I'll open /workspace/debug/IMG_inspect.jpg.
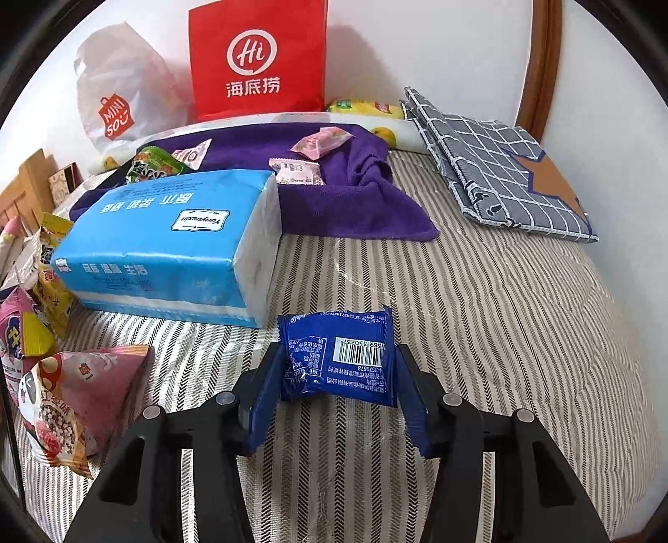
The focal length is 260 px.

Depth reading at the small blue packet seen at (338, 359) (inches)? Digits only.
4.1
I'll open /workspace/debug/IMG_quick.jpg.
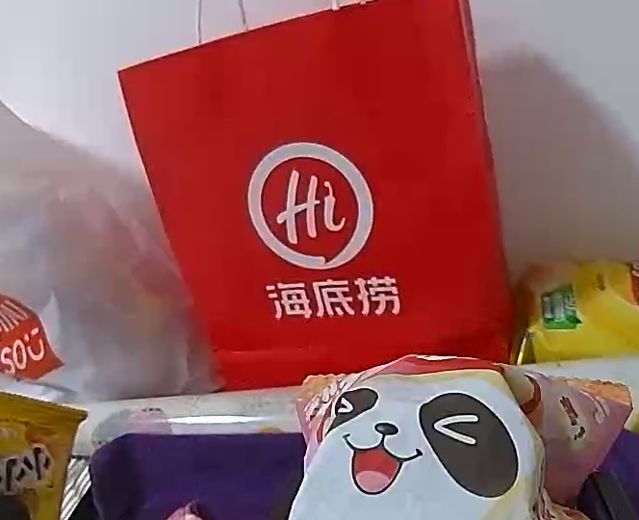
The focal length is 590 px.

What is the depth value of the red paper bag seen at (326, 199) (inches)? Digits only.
14.3
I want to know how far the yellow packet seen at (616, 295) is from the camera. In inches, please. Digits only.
15.1
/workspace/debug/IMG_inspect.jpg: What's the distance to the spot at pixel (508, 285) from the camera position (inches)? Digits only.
6.8
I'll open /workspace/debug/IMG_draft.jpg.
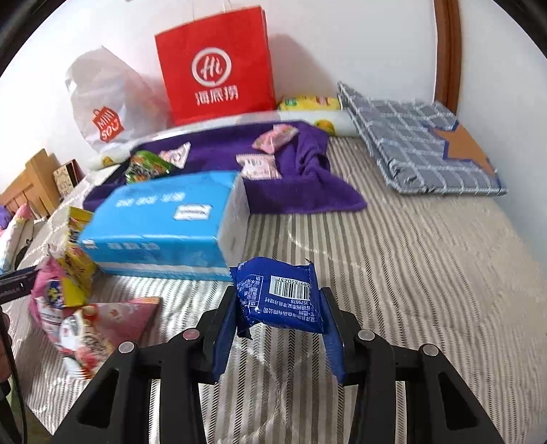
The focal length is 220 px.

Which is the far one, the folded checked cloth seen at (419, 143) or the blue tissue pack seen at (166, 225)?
folded checked cloth
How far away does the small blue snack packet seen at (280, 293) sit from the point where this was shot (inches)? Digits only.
3.9
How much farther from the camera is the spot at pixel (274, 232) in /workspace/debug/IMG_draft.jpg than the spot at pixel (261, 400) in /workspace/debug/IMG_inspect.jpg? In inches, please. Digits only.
5.3
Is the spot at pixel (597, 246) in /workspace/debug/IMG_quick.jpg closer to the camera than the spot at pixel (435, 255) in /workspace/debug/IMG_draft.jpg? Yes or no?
no
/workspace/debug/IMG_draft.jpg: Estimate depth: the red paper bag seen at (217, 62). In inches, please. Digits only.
13.5
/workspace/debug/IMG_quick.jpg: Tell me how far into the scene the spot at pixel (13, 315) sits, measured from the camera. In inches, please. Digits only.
17.3
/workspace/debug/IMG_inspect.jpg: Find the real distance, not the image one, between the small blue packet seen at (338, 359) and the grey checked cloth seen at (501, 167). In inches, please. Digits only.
13.4
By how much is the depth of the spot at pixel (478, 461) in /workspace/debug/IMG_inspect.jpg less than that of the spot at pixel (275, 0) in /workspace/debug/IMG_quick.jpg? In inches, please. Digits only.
15.7
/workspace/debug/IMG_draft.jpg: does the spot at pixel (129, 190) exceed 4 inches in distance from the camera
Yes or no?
yes
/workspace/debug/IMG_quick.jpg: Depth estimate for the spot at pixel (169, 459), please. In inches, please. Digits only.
15.0
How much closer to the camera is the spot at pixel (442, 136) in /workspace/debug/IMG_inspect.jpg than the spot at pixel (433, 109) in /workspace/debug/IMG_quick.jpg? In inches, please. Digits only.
2.6
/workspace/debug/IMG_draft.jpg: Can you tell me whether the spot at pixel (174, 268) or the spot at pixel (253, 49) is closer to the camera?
spot at pixel (174, 268)
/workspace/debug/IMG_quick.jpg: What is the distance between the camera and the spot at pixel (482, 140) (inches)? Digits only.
12.4
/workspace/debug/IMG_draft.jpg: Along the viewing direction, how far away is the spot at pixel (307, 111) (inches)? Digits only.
14.9
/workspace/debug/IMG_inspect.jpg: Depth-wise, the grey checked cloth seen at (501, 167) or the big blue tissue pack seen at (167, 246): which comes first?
big blue tissue pack
